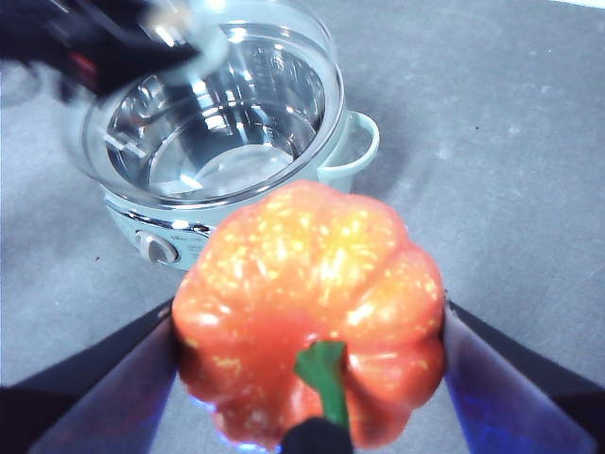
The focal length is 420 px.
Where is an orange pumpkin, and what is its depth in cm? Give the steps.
Pixel: (312, 302)
Opposite edges: (172, 314), (441, 314)
Size in pixels = 441 - 172 = 269 px
Physical size ≈ 6.5 cm
Distance from the camera = focal length · physical size / size in pixels = 420 · 6.5 / 269 = 10.1 cm
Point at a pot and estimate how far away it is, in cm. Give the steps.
Pixel: (133, 222)
Opposite edges: (101, 185), (337, 65)
Size in pixels = √((337 - 101)² + (185 - 65)²) = 265 px
Physical size ≈ 22.9 cm
Distance from the camera = focal length · physical size / size in pixels = 420 · 22.9 / 265 = 36.3 cm
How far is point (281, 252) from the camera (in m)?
0.10
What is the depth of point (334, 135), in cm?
35.9
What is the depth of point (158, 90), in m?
0.46
